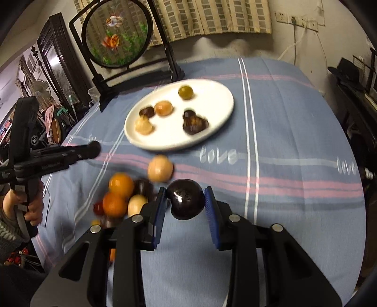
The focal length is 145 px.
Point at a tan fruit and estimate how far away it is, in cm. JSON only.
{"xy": [160, 168], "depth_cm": 22.3}
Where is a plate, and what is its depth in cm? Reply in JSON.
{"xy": [221, 94], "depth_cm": 31.1}
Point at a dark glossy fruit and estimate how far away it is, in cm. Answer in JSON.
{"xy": [185, 199], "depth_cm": 11.5}
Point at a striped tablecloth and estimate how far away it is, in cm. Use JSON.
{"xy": [294, 132], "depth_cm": 20.7}
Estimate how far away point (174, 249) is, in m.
0.16
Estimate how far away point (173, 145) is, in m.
0.23
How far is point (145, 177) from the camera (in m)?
0.25
